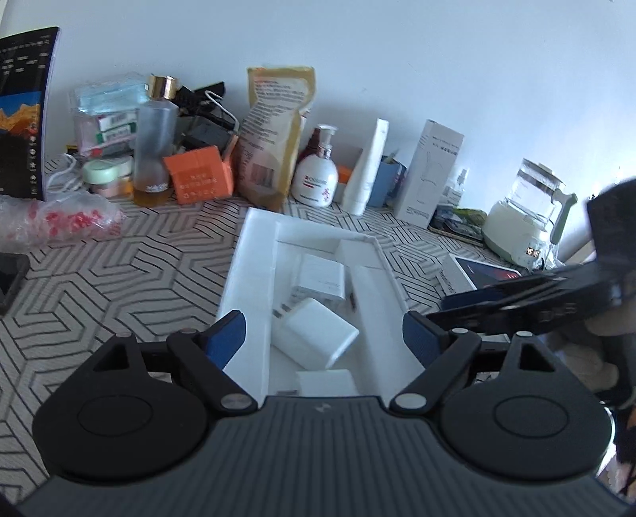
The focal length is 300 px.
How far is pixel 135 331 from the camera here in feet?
0.658

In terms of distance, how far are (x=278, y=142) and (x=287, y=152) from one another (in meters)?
0.020

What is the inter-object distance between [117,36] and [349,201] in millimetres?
604

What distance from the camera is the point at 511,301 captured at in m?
0.200

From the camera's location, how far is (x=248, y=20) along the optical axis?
0.438 meters

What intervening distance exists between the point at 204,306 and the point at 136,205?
0.720ft

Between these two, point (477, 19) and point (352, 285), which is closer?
point (352, 285)

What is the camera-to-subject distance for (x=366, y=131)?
23.34 inches

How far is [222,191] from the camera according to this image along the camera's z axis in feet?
1.310

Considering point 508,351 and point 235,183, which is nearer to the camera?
point 508,351

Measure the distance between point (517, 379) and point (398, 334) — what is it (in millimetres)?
197

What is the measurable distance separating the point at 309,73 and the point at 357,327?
31.3 centimetres

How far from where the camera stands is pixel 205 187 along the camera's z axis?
0.389 metres

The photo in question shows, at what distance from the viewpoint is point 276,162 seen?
409 mm

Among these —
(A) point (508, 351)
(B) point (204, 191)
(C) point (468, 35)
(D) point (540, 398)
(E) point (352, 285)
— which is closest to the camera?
(D) point (540, 398)

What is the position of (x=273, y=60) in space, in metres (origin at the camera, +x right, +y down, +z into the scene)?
(-0.094, -0.359, 0.491)

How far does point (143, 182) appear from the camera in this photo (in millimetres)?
347

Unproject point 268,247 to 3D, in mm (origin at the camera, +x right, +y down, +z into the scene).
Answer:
(-57, 2, 312)

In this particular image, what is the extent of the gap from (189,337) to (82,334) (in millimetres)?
178

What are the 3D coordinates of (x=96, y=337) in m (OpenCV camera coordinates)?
(-0.181, 0.074, 0.179)

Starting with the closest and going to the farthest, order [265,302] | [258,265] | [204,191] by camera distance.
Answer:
1. [265,302]
2. [258,265]
3. [204,191]

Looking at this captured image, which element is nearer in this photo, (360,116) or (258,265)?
(258,265)

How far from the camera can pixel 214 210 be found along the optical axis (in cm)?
41.0
